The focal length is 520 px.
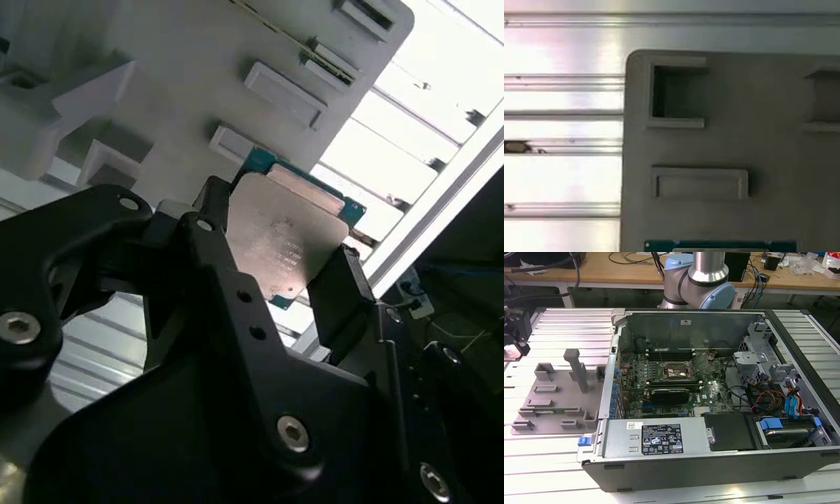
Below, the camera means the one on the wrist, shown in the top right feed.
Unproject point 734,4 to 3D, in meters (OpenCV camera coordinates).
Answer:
(0.039, -0.076, 0.323)

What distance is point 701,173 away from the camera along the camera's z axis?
306 mm

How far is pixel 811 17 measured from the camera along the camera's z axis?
1.057 feet

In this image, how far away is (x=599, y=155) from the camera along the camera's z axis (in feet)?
1.066

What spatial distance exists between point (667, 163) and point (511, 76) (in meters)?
0.112

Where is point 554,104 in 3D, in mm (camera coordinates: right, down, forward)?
(-73, -14, 326)

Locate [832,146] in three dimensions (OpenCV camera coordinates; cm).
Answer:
(9.9, 1.2, 31.5)

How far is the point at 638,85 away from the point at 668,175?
2.25 inches

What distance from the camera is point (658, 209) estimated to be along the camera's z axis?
0.315 m

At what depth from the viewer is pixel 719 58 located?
31.7 cm

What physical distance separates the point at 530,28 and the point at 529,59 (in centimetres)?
2.0

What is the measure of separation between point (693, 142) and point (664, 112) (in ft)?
0.083

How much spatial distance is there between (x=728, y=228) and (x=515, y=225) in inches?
5.21

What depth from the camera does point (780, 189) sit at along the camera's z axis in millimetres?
316

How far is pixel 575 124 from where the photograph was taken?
1.069 feet

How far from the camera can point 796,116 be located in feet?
1.034

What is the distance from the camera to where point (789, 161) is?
316 mm

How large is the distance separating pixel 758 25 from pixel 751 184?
9.9cm
